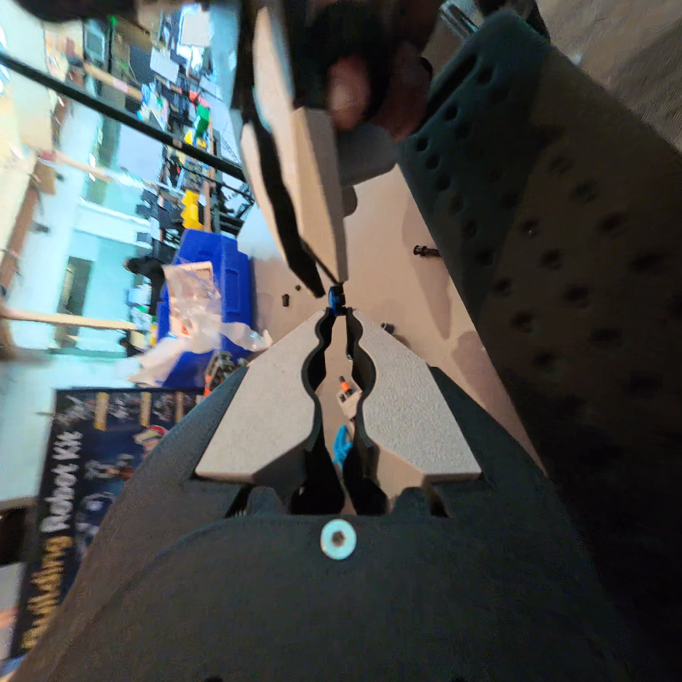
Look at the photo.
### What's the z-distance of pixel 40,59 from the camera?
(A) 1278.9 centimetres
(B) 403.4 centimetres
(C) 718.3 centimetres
(B)

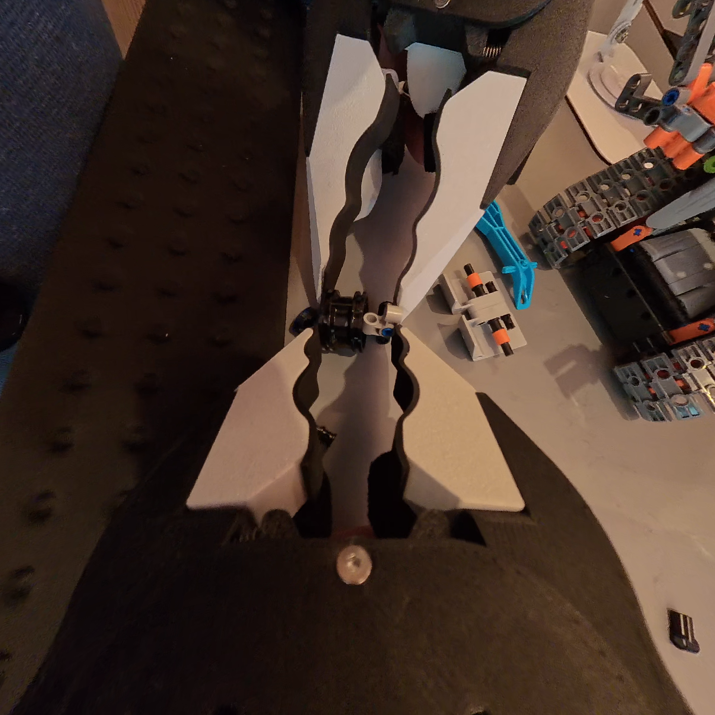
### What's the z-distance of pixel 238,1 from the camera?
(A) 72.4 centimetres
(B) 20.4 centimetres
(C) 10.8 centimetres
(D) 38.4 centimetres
(B)

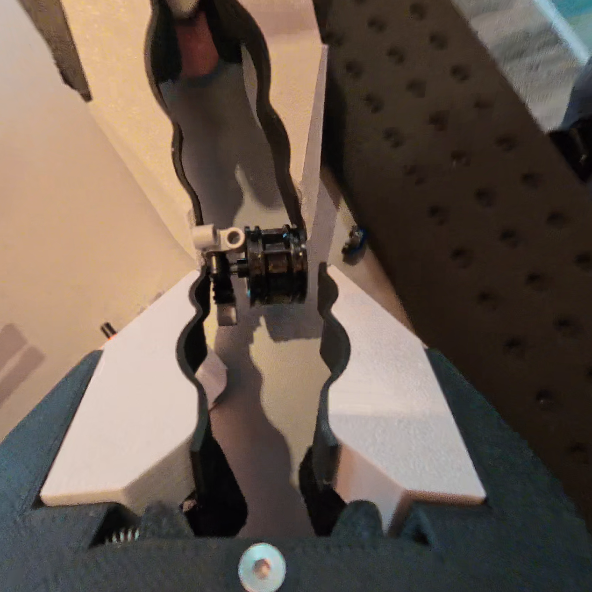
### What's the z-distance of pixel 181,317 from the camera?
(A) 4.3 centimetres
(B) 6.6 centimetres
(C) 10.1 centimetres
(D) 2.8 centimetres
(C)

